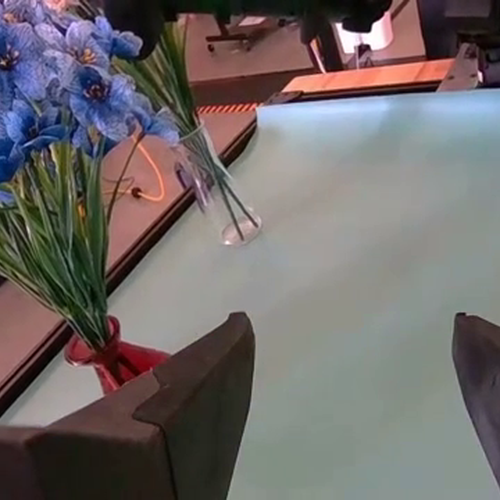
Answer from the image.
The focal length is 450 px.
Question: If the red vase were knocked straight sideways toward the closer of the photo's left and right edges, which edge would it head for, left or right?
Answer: left

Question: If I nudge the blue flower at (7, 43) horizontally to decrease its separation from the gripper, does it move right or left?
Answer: right

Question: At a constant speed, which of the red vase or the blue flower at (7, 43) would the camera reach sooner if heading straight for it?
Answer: the blue flower

